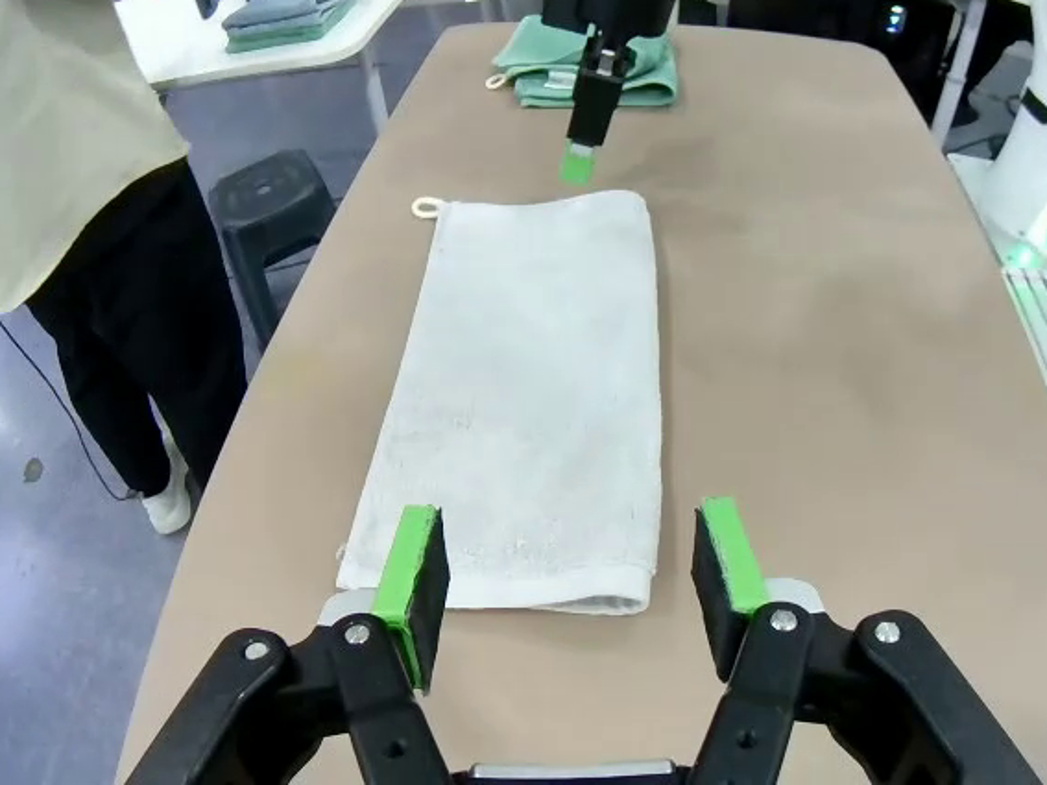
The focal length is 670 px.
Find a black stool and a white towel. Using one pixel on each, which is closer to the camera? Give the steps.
Black stool: pixel (270, 207), depth ≈ 136.5 cm
White towel: pixel (525, 416), depth ≈ 42.7 cm
Compare the depths: 42.7 < 136.5
Closer: white towel
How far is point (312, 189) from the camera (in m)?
1.400
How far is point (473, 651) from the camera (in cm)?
33.3
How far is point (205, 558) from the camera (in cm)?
36.5
